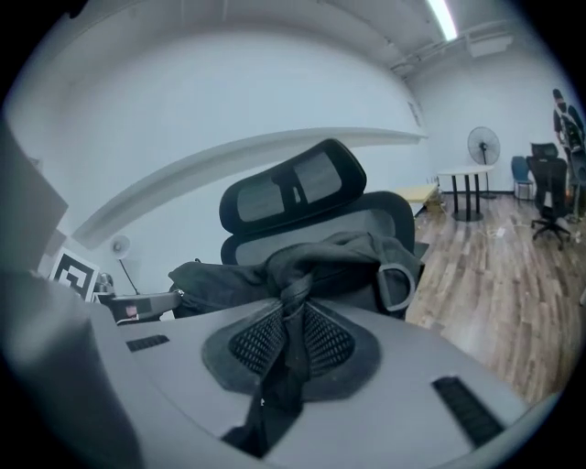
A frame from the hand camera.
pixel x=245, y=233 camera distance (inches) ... 14.1
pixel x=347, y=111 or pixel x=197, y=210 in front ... pixel x=197, y=210
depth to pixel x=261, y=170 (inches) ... 36.2
